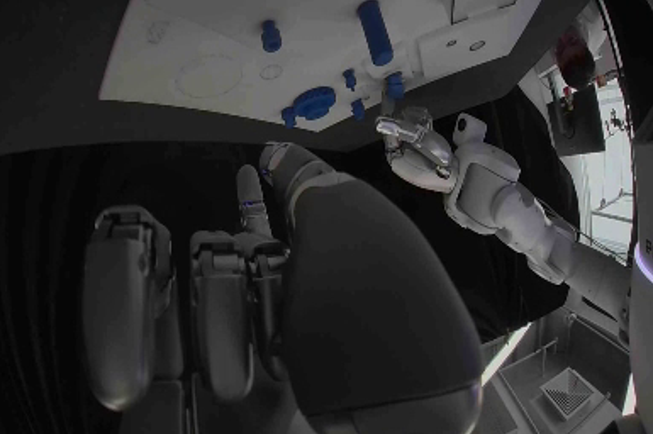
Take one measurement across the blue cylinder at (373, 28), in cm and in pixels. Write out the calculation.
Physical size ≈ 4.0 cm
Edge pixels: (366, 2), (384, 62)
Size in the image = sqrt((384 - 366)^2 + (62 - 2)^2) = 63 px
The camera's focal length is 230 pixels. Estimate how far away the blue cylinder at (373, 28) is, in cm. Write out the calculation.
Depth = focal length * physical size / size in the image = 230 * 4.0 / 63 = 14.6 cm
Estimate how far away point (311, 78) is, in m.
0.256
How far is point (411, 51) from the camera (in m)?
0.235
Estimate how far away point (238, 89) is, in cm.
22.8
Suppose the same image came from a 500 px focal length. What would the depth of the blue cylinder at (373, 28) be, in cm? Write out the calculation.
Depth = focal length * physical size / size in the image = 500 * 4.0 / 63 = 31.7 cm
